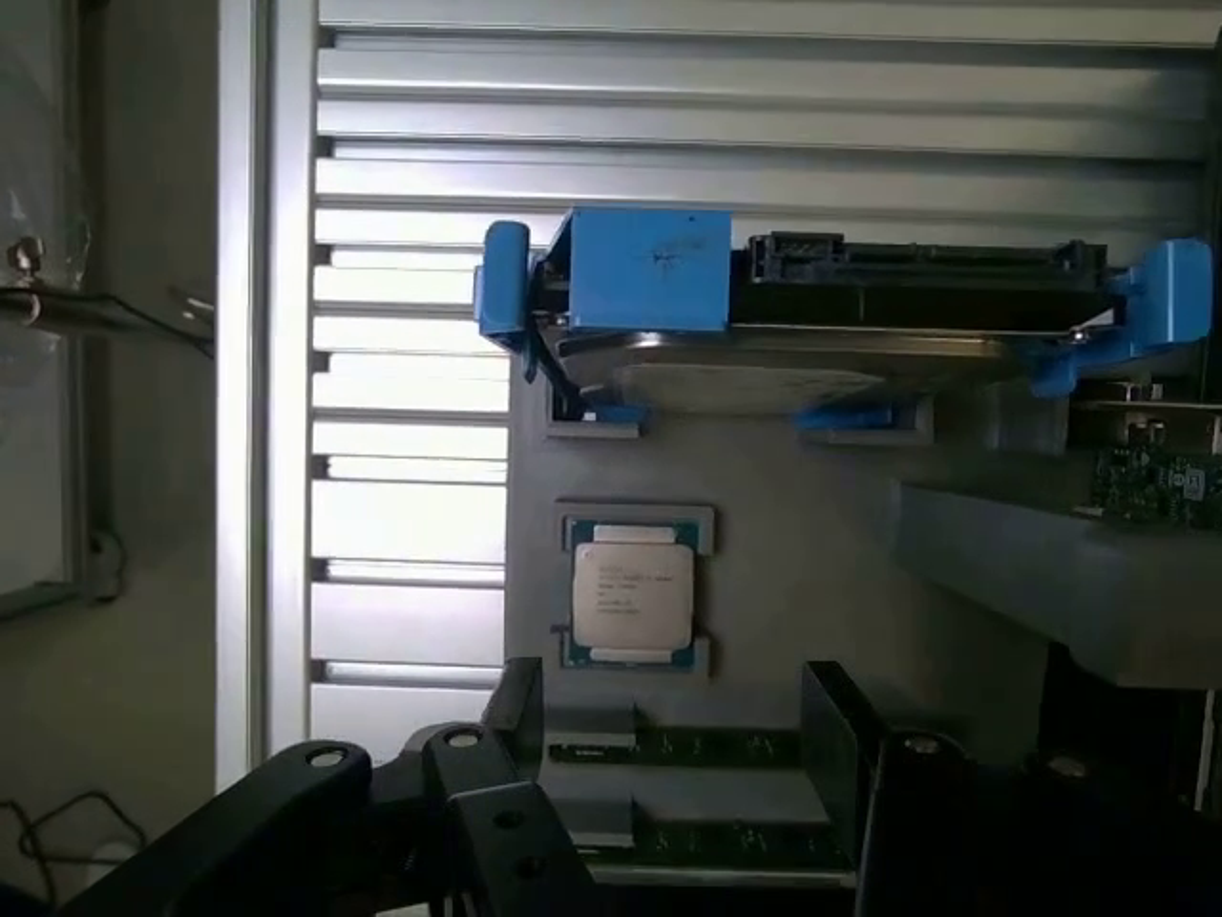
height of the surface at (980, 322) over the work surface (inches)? Approximately 6.0 inches.
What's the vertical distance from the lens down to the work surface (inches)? Approximately 11.1 inches.
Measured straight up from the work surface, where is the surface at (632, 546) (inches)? Approximately 0.7 inches.
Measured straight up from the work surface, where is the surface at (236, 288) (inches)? Approximately 0.0 inches.
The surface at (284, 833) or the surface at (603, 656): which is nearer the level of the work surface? The surface at (603, 656).
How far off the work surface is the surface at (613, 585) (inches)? Approximately 0.8 inches.
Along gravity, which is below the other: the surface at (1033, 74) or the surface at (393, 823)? The surface at (1033, 74).
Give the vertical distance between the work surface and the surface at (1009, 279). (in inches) Approximately 6.0 inches.
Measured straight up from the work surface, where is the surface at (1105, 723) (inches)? Approximately 2.1 inches.
